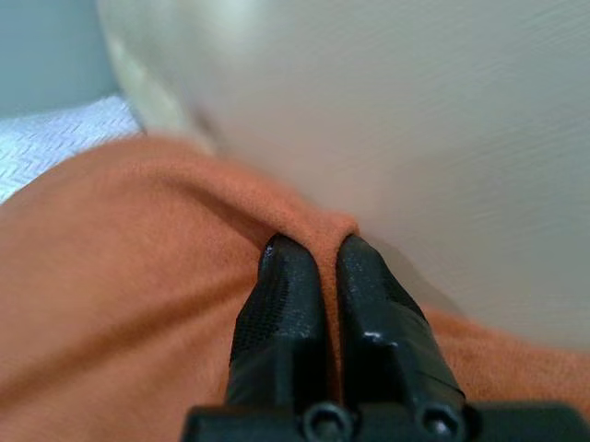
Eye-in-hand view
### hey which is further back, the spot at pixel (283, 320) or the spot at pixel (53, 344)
spot at pixel (53, 344)

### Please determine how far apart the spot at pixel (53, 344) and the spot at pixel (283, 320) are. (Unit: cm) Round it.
6

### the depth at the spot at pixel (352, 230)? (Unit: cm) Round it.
9

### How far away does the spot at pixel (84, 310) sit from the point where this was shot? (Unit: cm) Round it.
9

